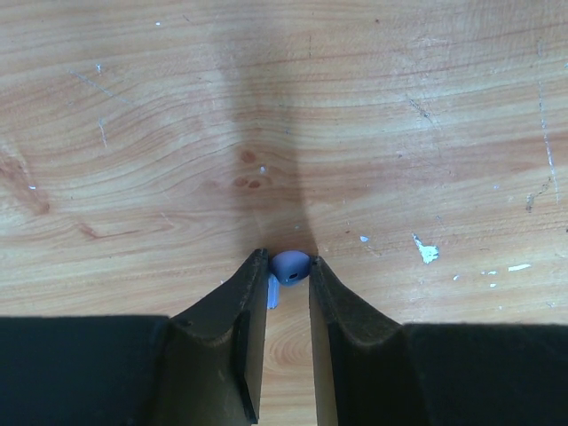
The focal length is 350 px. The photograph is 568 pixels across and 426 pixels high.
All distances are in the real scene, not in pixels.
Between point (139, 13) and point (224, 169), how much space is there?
5.5 centimetres

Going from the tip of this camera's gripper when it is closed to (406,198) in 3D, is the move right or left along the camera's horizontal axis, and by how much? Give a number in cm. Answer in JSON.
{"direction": "right", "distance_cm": 4.6}

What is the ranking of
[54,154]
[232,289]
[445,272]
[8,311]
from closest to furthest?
[232,289]
[54,154]
[445,272]
[8,311]

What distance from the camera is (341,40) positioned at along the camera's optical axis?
10.6 cm

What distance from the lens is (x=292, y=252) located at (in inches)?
5.75

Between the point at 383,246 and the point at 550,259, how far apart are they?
7.3 centimetres

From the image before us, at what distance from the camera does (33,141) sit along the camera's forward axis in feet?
0.41

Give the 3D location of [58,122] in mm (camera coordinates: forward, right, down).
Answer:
(122, -82, -33)

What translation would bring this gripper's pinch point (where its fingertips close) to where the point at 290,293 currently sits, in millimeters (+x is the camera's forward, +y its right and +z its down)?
(12, 1, 17)

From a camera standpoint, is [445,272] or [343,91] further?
[445,272]

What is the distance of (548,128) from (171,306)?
172 mm

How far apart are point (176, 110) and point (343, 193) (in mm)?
68

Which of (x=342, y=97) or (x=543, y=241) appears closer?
(x=342, y=97)

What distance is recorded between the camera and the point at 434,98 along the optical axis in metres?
0.11

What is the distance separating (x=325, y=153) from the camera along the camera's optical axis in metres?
0.12

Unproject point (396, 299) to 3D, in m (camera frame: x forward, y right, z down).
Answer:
(0.161, 0.050, 0.039)

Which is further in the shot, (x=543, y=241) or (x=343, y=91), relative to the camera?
(x=543, y=241)

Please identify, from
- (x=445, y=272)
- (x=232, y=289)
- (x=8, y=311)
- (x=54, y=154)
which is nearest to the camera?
(x=232, y=289)

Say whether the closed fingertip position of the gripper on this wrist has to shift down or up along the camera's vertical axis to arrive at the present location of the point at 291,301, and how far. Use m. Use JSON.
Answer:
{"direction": "down", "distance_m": 0.022}

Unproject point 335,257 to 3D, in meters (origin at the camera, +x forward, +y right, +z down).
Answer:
(0.150, 0.020, 0.018)

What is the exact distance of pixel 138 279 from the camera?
0.16 metres

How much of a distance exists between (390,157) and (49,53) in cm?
11.9

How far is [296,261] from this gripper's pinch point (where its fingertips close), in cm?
0.6

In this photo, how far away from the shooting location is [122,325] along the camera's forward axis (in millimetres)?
33

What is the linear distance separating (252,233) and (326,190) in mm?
36

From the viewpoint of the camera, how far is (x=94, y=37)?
0.352 feet

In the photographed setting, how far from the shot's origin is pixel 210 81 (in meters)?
0.11
